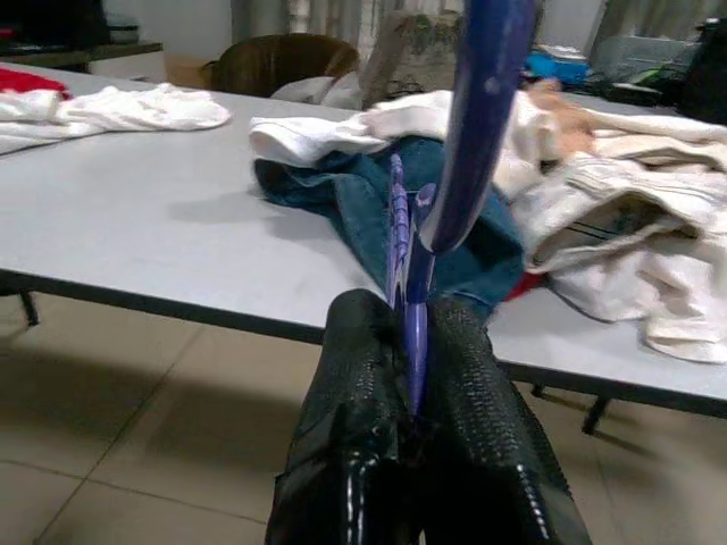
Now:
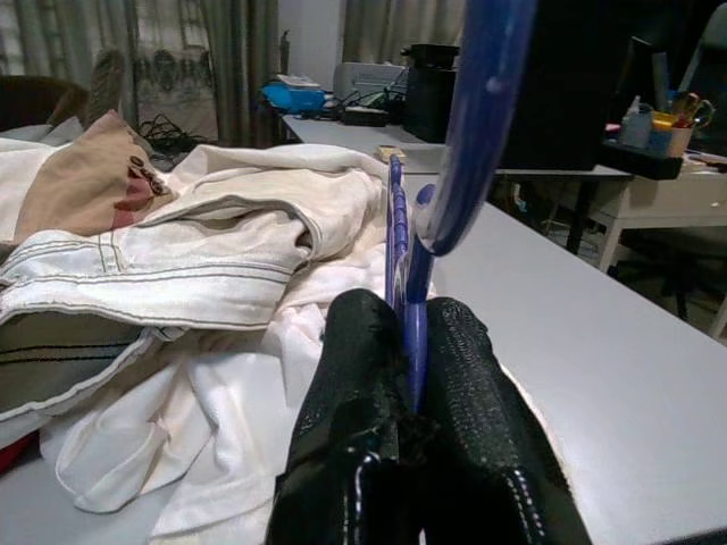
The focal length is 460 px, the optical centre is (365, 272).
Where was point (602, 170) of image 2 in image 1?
out of view
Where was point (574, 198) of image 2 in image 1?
out of view
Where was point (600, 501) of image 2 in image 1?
out of view
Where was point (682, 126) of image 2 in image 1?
out of view
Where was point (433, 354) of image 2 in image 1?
on the gripper
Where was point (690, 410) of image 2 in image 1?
out of view
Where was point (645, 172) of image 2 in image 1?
out of view
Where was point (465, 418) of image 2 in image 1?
on the gripper
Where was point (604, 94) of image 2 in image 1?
out of view
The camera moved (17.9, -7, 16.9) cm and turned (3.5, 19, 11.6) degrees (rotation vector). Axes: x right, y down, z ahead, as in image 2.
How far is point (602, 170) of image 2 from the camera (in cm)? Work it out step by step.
Same point in image 1: out of view, so can't triangulate
Depth ~ 94.7 cm
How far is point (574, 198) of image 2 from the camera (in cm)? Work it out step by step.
Same point in image 1: out of view, so can't triangulate
Depth ~ 103.0 cm
